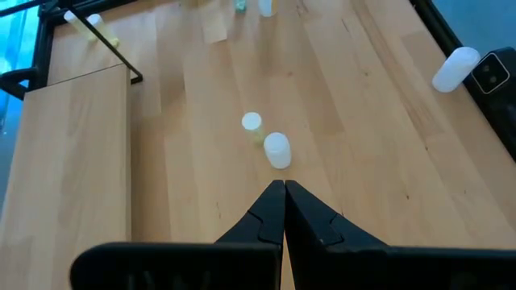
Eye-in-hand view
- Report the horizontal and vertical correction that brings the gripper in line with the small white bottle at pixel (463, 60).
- right: 25.2 centimetres, up: 4.7 centimetres
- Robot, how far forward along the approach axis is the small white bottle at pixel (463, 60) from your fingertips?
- ~25.7 centimetres
